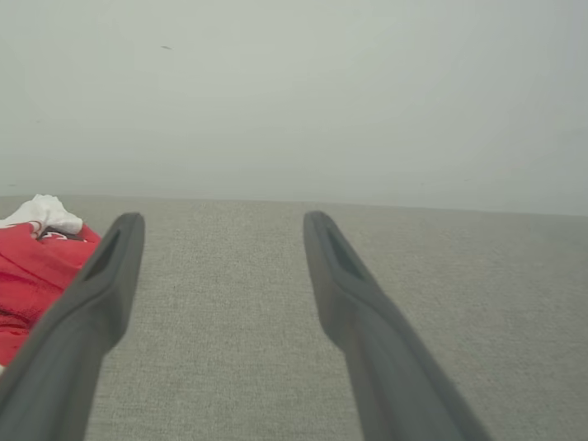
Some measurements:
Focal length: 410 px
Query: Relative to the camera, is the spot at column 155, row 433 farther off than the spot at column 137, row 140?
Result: no
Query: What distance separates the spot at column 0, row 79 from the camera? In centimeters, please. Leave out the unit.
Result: 54.5
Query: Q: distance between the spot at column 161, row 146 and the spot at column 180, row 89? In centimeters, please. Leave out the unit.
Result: 9.8
